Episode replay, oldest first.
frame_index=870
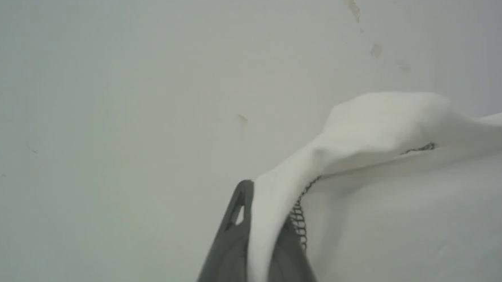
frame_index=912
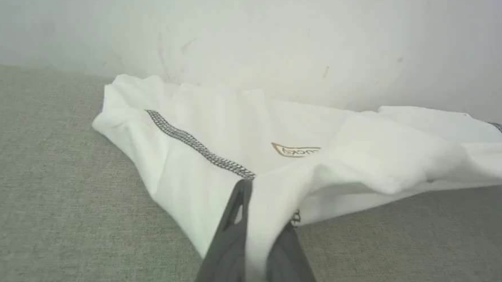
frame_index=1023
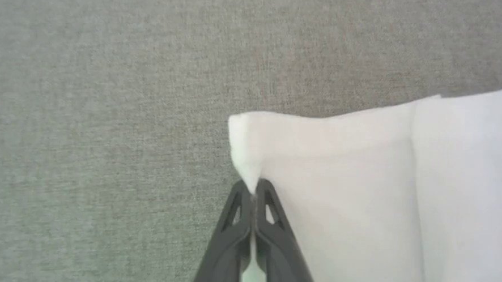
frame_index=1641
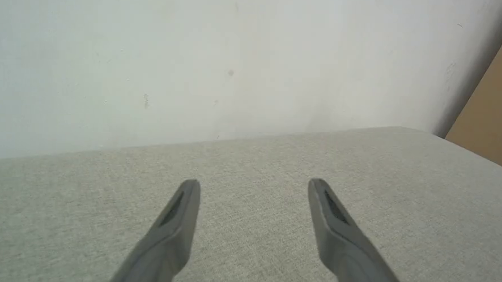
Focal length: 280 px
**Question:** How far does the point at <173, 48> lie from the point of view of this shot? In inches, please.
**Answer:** Close to 14.9 inches.

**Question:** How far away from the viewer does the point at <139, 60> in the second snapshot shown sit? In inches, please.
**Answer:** Around 16.7 inches.

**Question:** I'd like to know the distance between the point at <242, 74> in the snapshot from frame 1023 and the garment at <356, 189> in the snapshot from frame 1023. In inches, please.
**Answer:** I get 3.4 inches.

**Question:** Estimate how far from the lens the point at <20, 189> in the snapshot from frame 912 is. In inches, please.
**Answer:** The camera is 6.9 inches from the point at <20, 189> in the snapshot from frame 912.

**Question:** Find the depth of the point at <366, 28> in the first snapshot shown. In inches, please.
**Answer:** About 17.2 inches from the camera.

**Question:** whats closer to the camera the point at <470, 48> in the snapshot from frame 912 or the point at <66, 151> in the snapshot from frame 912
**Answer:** The point at <66, 151> in the snapshot from frame 912 is the nearer one.

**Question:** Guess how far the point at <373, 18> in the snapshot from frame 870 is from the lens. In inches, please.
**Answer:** I'd say 17.2 inches.

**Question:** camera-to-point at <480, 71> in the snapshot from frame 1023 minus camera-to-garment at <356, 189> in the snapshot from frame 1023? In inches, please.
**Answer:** Around 1.0 inches deeper.

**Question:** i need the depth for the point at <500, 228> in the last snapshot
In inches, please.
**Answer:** Roughly 9.4 inches.

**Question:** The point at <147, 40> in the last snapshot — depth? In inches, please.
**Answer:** That's 14.0 inches.

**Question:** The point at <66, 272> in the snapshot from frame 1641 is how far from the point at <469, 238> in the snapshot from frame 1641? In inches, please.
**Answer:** The distance is about 11.6 inches.

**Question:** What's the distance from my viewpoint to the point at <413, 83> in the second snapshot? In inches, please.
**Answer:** 19.3 inches, roughly.

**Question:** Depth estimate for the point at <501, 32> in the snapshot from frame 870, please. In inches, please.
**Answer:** Around 17.7 inches.

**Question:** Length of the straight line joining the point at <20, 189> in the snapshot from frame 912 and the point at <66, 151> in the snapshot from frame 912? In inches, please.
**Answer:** My estimate is 1.5 inches.

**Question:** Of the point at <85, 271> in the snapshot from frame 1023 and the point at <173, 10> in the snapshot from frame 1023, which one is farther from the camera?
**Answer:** The point at <173, 10> in the snapshot from frame 1023.

